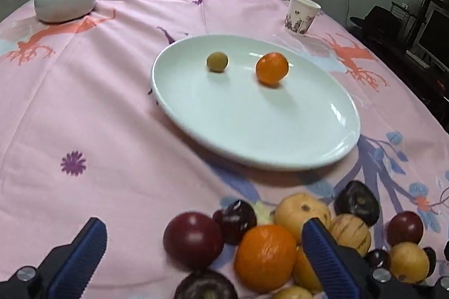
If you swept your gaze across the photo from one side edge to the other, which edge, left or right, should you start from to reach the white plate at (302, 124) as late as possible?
left
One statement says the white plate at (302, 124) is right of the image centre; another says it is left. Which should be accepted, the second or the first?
the first
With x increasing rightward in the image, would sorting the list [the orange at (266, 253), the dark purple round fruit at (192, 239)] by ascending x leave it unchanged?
no
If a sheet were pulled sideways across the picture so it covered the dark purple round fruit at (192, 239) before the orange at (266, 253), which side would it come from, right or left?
left
